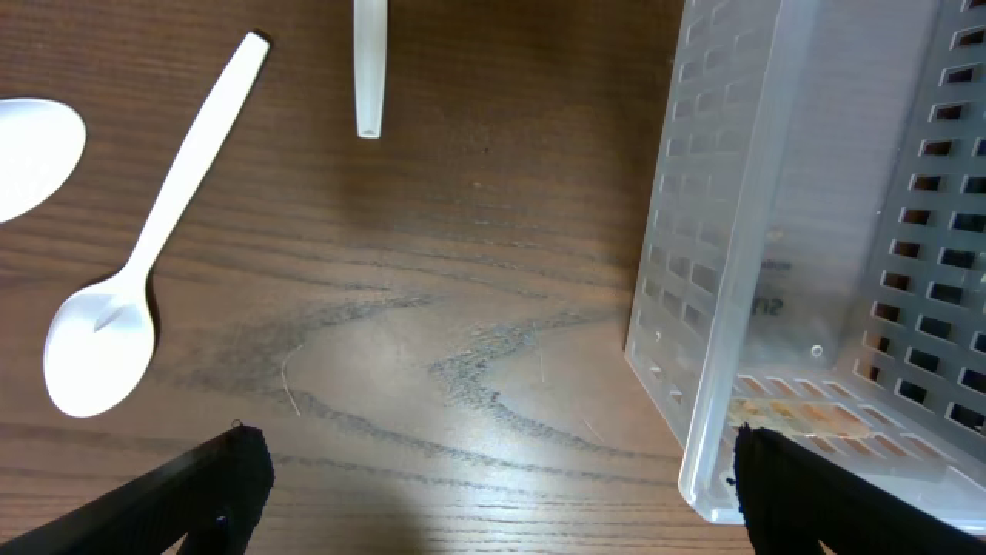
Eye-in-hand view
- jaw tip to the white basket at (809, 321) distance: 19 centimetres
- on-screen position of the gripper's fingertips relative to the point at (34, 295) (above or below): below
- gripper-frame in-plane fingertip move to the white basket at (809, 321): 14 centimetres to the right, 4 centimetres down
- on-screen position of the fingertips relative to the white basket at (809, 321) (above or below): below
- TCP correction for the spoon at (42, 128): 16 centimetres to the left, 4 centimetres up
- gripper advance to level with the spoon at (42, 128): 11 centimetres
